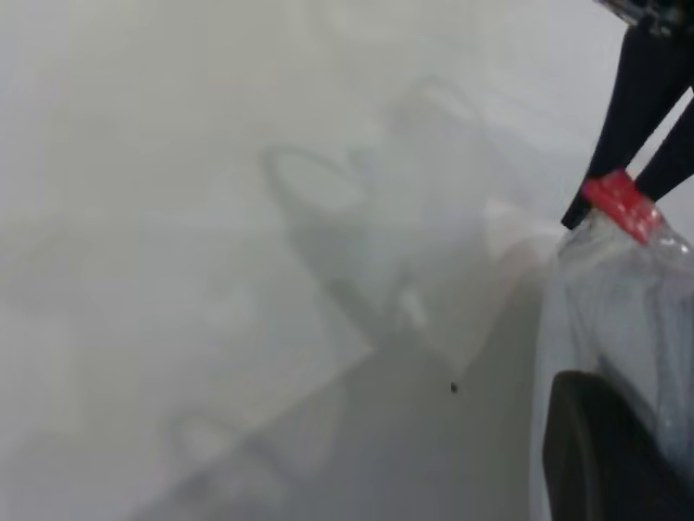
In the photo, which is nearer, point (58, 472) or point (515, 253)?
point (58, 472)

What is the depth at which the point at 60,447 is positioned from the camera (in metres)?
0.210

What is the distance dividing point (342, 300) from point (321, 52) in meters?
0.182

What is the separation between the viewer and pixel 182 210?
0.287 meters

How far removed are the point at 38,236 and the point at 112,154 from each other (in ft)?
0.181

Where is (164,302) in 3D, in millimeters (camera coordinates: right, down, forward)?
(-74, 13, 258)

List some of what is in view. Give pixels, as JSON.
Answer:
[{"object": "bag", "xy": [634, 315]}]

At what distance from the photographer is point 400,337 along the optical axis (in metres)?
0.305

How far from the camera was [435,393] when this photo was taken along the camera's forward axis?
0.296m

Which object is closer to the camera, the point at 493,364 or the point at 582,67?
the point at 493,364

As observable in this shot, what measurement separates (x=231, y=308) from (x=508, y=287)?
16.3cm

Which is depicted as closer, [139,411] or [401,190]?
[139,411]

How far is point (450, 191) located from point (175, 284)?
0.608 ft

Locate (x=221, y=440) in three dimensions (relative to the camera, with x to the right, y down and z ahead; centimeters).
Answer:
(-4.7, 6.1, 23.5)

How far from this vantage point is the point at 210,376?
249mm

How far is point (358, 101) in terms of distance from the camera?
1.303ft

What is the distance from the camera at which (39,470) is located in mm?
204

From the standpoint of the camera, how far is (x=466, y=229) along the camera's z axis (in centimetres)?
37.5
